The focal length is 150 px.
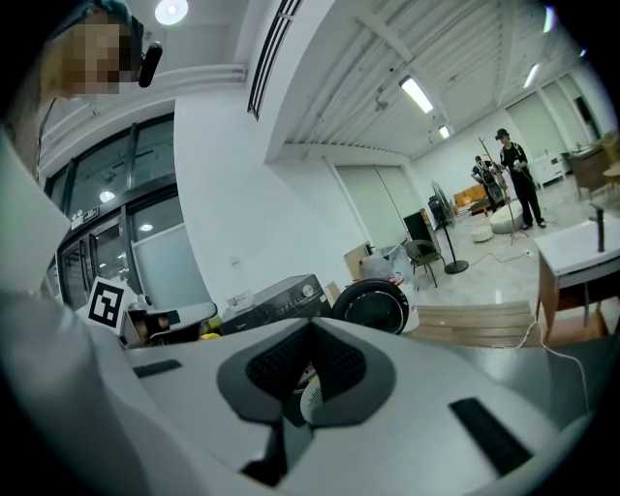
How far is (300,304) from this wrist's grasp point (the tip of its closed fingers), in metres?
0.69

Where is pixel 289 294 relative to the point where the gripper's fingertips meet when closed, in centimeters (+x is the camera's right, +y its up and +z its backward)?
(-9.8, -20.3, -62.8)

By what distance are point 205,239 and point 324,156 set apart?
2.26 metres

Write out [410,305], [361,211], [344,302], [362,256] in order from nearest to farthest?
1. [344,302]
2. [410,305]
3. [362,256]
4. [361,211]

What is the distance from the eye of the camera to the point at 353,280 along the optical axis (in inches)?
78.44

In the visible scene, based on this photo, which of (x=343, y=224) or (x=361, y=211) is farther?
(x=361, y=211)

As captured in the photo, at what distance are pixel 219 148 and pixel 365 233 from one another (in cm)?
250.9

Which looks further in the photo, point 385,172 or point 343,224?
point 385,172

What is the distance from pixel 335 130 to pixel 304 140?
1.839ft

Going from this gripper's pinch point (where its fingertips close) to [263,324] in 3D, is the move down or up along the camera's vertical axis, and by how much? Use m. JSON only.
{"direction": "down", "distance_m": 0.325}

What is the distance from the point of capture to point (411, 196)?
3830 mm

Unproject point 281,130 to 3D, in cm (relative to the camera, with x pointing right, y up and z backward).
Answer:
(-32.1, 133.1, -140.6)

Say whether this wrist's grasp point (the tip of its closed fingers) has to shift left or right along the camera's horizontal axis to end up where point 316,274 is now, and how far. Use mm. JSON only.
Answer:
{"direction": "right", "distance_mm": 94}

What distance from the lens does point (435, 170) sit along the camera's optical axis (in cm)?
337.0

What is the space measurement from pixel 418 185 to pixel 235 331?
5531 millimetres

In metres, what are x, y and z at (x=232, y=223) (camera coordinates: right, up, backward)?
(-0.852, 0.251, -1.491)

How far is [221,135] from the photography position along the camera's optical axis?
160.9 cm

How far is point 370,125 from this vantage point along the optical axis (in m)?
2.13

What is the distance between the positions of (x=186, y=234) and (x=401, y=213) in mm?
4344

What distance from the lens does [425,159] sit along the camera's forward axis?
11.497 ft

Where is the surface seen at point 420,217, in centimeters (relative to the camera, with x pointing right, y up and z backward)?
(213.0, 54.5, -236.8)

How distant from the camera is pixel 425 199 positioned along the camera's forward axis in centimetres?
378.1

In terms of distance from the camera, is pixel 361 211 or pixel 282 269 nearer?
pixel 282 269

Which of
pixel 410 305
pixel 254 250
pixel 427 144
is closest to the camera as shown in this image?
pixel 410 305

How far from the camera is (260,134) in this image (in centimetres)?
160.7

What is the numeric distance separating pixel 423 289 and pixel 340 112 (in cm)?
288.7

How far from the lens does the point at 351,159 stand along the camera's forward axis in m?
2.71
